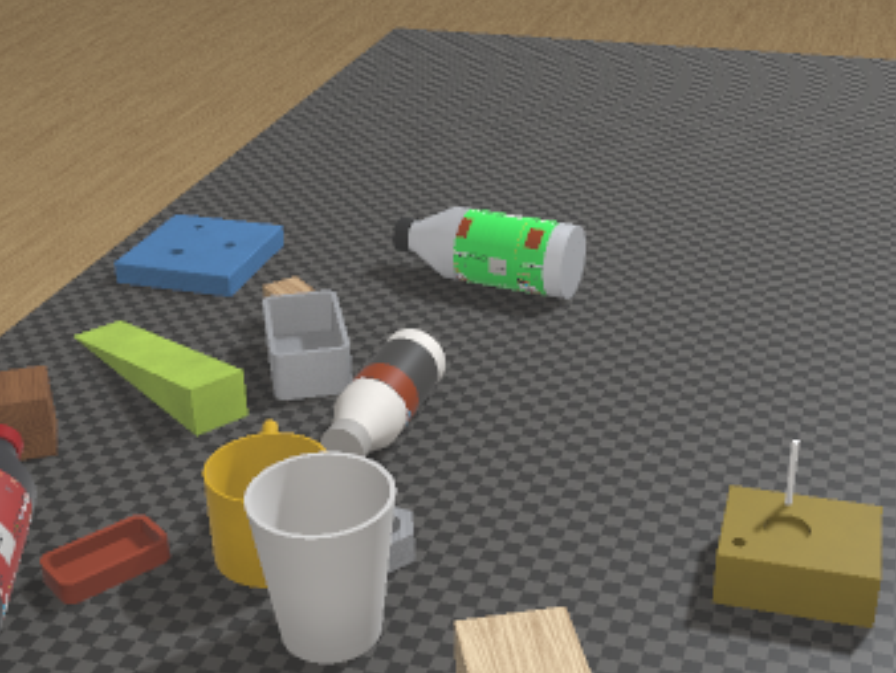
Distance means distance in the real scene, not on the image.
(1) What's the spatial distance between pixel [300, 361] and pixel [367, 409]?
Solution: 10 centimetres.
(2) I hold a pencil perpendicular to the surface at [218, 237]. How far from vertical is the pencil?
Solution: 0 deg.
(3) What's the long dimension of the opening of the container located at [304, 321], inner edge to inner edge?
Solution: 9 centimetres.
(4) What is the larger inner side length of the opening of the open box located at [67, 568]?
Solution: 6 centimetres.
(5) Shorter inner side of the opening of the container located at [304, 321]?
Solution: 5 centimetres.
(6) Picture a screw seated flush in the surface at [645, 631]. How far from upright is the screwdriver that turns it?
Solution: 0 deg.
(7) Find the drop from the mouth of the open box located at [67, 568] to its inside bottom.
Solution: 1 centimetre.
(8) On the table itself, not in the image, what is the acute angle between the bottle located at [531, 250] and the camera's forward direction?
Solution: 65 deg.
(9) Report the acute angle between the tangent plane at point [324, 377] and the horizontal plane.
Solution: 90 deg.
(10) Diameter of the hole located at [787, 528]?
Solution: 3 centimetres.
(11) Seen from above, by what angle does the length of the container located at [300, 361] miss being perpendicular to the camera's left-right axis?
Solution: 10 deg.
